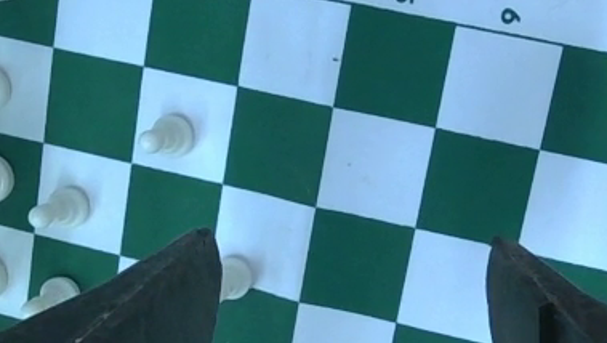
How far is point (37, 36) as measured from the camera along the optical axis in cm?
27.2

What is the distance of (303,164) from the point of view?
254mm

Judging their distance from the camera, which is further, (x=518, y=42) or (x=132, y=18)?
(x=132, y=18)

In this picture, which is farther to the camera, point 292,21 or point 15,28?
point 15,28

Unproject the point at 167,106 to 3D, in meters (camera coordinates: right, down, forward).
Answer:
(-0.050, -0.024, 0.263)

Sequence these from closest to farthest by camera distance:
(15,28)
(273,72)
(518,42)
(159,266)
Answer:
(159,266) → (518,42) → (273,72) → (15,28)

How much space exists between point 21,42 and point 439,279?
18.2 centimetres

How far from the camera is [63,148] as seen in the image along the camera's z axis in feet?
0.906

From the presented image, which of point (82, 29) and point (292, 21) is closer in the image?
point (292, 21)

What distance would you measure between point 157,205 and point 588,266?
0.161 metres

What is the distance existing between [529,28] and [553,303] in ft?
0.504

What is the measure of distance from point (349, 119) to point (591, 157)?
0.282 ft

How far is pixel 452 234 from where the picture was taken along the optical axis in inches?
9.61

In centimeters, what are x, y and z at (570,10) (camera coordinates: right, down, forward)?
(9.0, -5.4, 22.3)

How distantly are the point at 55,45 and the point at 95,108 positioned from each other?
1.10 inches

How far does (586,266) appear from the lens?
0.234m

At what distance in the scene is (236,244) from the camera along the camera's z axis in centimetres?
26.5

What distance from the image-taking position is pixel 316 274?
259 millimetres

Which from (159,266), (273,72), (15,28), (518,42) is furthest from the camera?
(15,28)

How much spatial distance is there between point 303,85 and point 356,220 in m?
0.053

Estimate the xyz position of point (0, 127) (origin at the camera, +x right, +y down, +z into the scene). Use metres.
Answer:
(-0.117, -0.017, 0.282)

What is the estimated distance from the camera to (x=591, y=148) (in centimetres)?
22.8

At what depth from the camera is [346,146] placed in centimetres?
24.9
